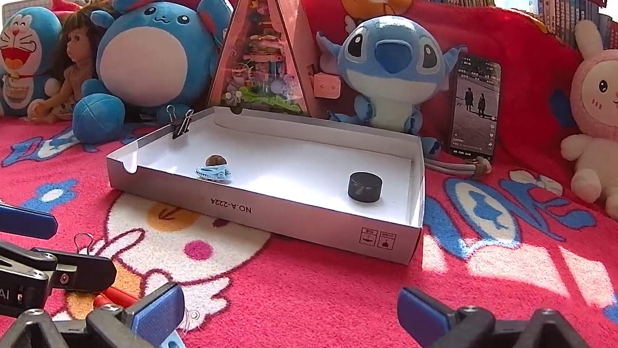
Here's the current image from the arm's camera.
Swinging the camera to the left, is the phone lost from view earlier or later than the middle of the current shot?
earlier
If y grows downward from the top of the photo, does the phone have a bigger y than the black cap at (x=364, y=187)?
no
Pushed sideways the short way to the frame's border, which border does the phone hit, left or right?
right
